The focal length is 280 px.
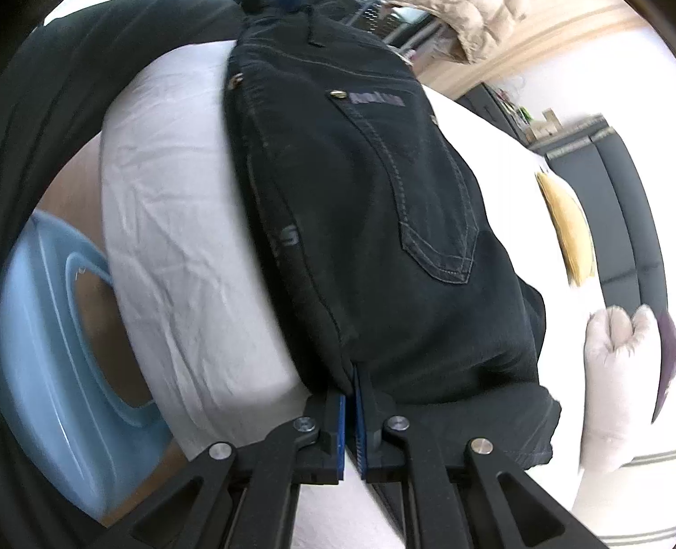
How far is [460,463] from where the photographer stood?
0.188 ft

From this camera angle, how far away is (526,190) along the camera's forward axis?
1.723 feet

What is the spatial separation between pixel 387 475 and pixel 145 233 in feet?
0.391

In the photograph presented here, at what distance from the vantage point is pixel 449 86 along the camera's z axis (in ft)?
4.222

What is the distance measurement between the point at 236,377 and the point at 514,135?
76.07 inches

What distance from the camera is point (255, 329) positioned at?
0.331ft

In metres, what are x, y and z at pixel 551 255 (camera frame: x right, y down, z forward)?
(0.526, -0.060, 0.529)

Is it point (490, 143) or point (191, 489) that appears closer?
point (191, 489)

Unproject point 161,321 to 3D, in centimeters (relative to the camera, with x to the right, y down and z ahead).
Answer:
(-6.6, 1.6, 8.7)

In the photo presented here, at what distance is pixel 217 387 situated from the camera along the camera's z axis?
0.090 meters

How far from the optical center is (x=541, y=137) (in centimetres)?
134.4

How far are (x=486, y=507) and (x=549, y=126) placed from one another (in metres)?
2.174

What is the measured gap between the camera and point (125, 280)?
0.085 m

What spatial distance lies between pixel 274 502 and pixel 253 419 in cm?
5.3

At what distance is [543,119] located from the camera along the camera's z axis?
1.315 metres

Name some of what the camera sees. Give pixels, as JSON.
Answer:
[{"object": "curved back pocket", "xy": [436, 200]}]

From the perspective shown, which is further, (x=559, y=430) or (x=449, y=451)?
(x=559, y=430)
